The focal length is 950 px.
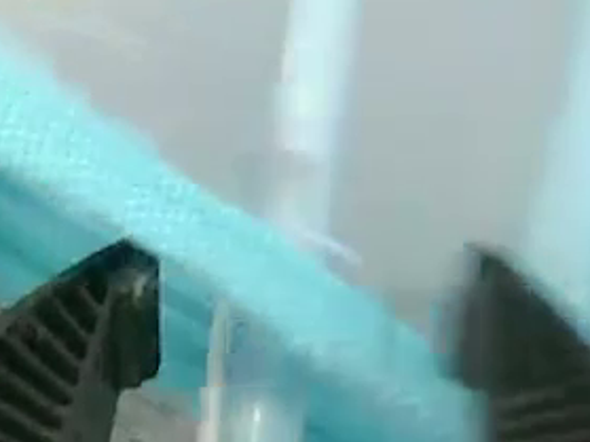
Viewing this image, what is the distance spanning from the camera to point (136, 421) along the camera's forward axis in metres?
0.226

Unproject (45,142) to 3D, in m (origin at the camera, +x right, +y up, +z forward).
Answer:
(-0.034, 0.011, 0.129)

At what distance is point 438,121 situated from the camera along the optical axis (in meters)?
0.191

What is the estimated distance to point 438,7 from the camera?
0.205 m

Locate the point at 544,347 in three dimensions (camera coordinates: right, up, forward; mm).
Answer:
(28, -14, 113)

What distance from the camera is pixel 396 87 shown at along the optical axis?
191 millimetres

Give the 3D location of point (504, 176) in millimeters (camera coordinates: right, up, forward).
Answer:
(41, 9, 191)

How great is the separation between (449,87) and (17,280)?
9.3 centimetres

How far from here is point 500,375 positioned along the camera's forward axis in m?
0.108

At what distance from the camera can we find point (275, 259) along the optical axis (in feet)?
0.439

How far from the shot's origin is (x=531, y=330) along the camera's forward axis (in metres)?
0.116

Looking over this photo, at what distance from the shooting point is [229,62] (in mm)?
175

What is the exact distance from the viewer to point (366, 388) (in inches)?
5.34
